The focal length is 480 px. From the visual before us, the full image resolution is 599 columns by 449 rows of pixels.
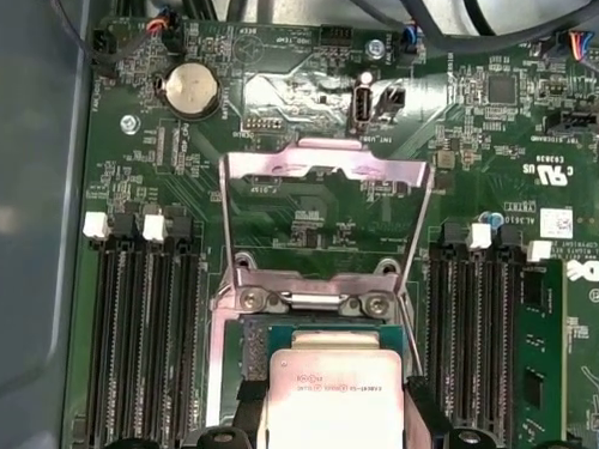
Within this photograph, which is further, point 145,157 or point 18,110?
point 145,157

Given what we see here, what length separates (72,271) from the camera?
17.9cm

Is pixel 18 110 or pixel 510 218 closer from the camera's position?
pixel 18 110

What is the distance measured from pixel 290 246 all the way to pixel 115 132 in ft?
0.27

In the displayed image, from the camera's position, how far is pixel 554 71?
188mm

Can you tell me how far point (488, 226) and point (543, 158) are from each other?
4.6cm

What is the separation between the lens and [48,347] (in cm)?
17.0

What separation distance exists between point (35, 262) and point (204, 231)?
5.7 centimetres

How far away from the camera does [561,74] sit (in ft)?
0.62

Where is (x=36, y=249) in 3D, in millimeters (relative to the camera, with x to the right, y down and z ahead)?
(-87, 8, 158)

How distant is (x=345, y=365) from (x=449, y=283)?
55 millimetres

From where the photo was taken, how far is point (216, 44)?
0.612ft

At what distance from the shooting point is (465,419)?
0.18 meters

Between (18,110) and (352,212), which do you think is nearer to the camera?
(18,110)

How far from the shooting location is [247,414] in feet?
0.41

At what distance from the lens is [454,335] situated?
0.18 meters

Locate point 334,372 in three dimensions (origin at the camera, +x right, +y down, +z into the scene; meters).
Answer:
(0.011, 0.047, 0.153)

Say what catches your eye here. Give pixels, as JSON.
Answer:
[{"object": "cpu cover", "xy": [322, 167]}]
